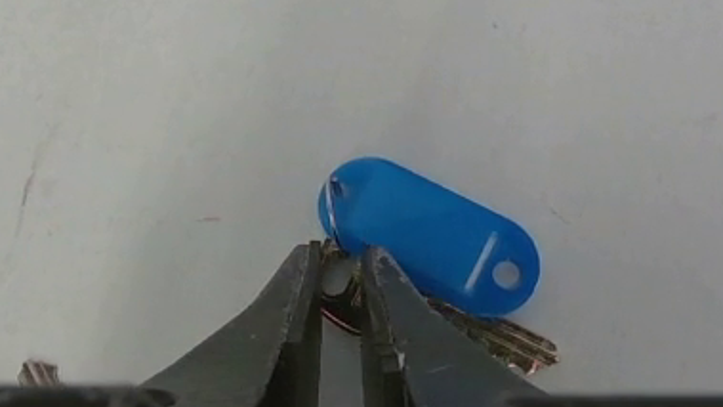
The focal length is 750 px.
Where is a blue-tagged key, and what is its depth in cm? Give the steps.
Pixel: (464, 253)
Edges: (325, 187), (533, 288)
Size in pixels = sqrt((533 - 325)**2 + (288 - 187)**2) = 231 px
Physical size ~ 4.9 cm
Depth = focal length * physical size / size in pixels = 750 * 4.9 / 231 = 15.9 cm
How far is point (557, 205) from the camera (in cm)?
15.8
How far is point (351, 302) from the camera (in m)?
0.153
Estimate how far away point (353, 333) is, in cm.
15.4
